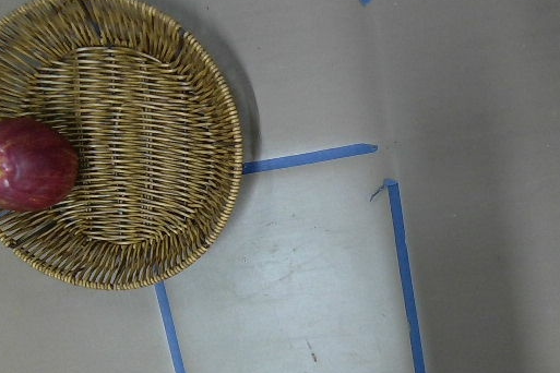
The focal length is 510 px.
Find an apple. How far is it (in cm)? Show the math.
Location: (33, 159)
Opposite edges: (34, 120), (34, 209)
Span in the image = 209 − 120 = 89 px
Physical span ≈ 7.4 cm
Distance = focal length × physical span / span in the image = 510 × 7.4 / 89 = 42.4 cm
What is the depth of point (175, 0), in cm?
43.6
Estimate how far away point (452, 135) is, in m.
0.448
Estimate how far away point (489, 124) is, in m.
0.445
